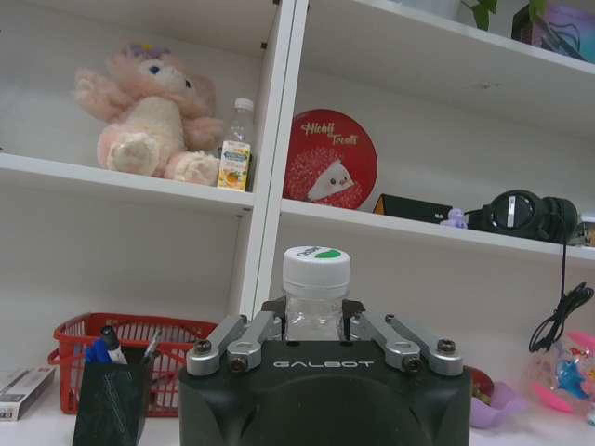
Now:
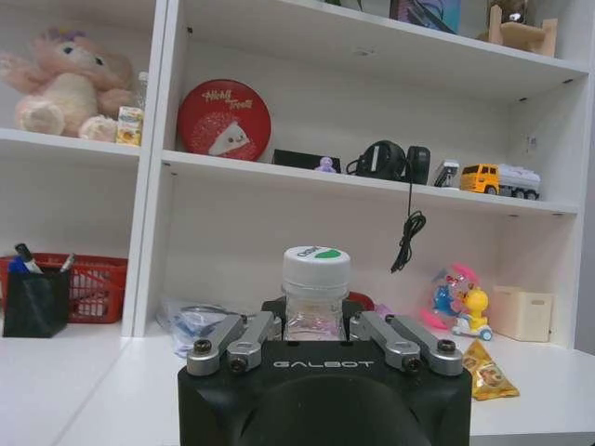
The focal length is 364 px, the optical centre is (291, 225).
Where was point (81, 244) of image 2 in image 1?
[145, 302]
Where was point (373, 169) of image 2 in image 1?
[510, 225]
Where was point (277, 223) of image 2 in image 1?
[372, 278]
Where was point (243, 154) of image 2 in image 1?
[346, 199]
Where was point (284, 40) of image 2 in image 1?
[396, 68]
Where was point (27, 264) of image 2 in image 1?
[111, 353]
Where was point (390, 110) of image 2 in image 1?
[494, 150]
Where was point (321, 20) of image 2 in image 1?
[456, 47]
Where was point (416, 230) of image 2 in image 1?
[576, 306]
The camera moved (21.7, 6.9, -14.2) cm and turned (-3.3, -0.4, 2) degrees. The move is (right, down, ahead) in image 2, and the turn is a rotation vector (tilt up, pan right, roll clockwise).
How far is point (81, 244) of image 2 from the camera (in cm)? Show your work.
Match in image 1: (145, 302)
Lens distortion: small
Corrected for the turn = (145, 302) rotated by (3.3, 0.4, -2) degrees = (152, 285)
Parallax in x = 152 - 81 = 71 px
Pixels from centre = 152 - 291 = -139 px
Depth = (focal length · move right - pixels from centre · move ahead) / parallax = (364 · 21.7 - (-139) · (-14.2)) / 71 = (7898.8 - 1973.8) / 71 = 5925 / 71 = 83.5 cm
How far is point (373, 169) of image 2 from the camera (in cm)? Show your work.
Match in image 1: (510, 225)
Lens distortion: small
Corrected for the turn = (510, 225) rotated by (3.3, 0.4, -2) degrees = (513, 196)
Parallax in x = 513 - 373 = 140 px
Pixels from centre = 513 - 291 = 222 px
Depth = (focal length · move right - pixels from centre · move ahead) / parallax = (364 · 21.7 - 222 · (-14.2)) / 140 = (7898.8 - (-3152.4)) / 140 = 11051.2 / 140 = 78.9 cm
